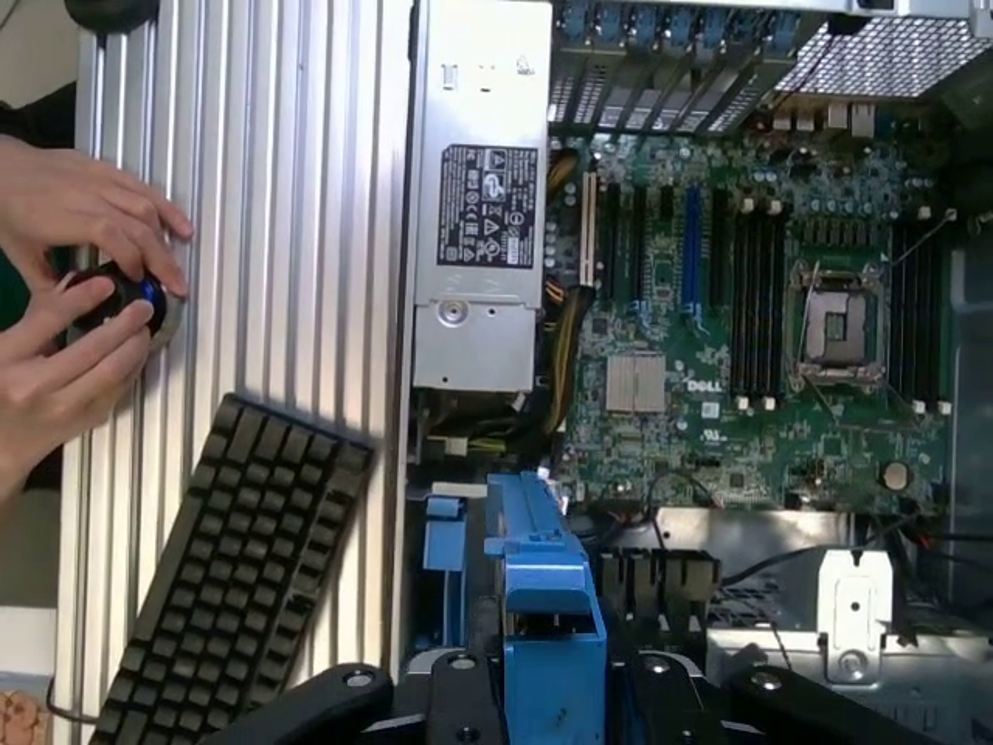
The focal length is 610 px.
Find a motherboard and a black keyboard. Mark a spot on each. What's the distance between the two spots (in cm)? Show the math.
Motherboard: at (745, 311), depth ≈ 46.8 cm
Black keyboard: at (233, 575), depth ≈ 45.3 cm
Gap across the image ≈ 43.6 cm
Depth gap = 46.8 − 45.3 = 1.5 cm
Distance = √(gap across the image² + depth gap²) = √(43.6² + 1.5²) = 43.6 cm
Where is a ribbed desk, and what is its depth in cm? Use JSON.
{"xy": [280, 202], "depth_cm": 48.5}
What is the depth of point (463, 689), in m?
0.091
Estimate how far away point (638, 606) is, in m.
0.391
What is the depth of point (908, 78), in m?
0.410
